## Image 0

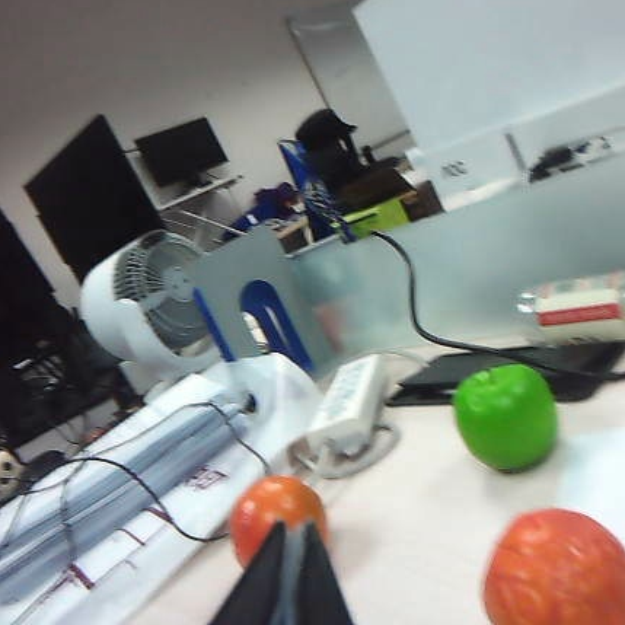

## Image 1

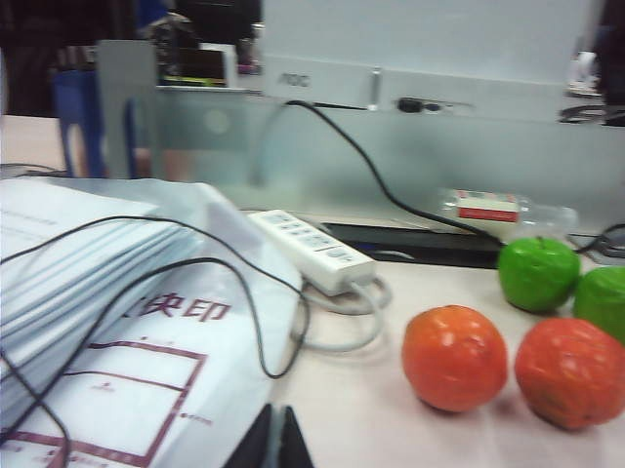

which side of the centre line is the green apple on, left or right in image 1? right
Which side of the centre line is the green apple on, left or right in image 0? right
